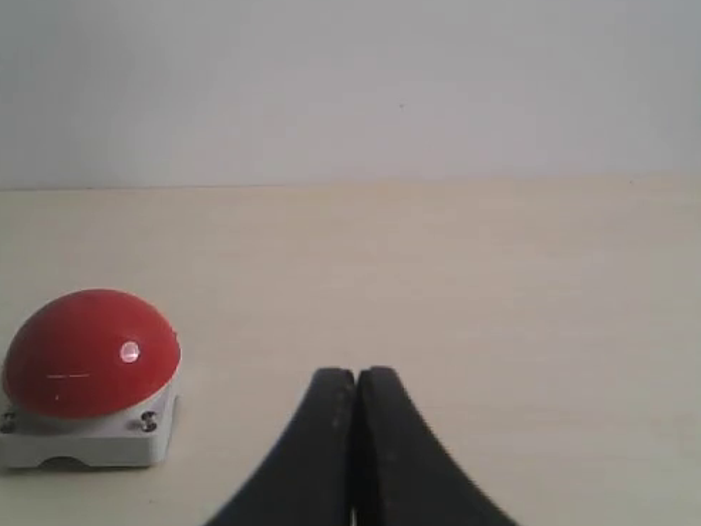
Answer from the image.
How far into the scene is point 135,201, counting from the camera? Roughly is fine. approximately 26in
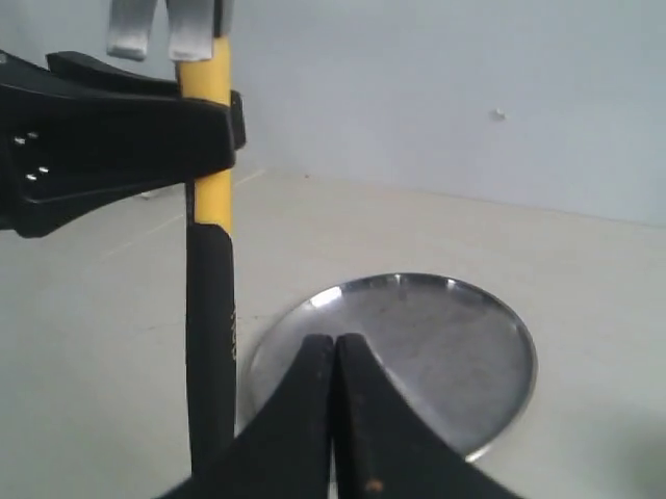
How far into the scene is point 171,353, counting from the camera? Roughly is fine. approximately 23in
